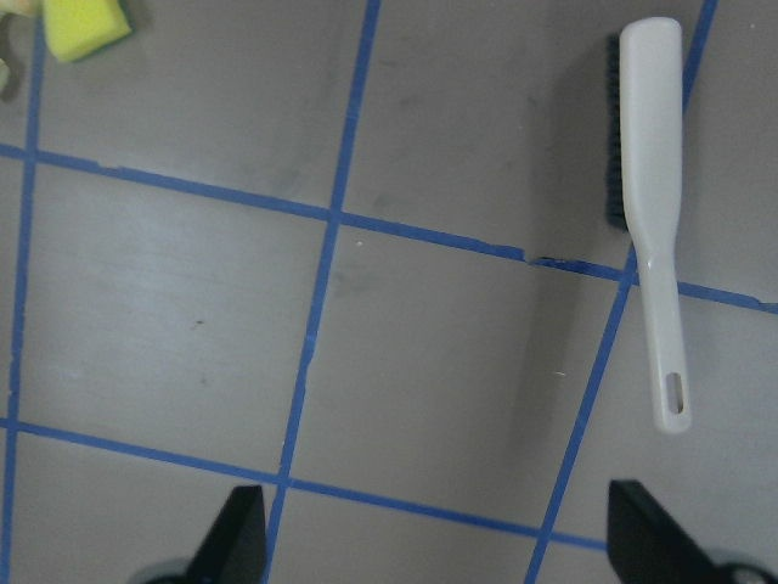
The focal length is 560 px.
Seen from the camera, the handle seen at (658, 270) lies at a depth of 39 centimeters.
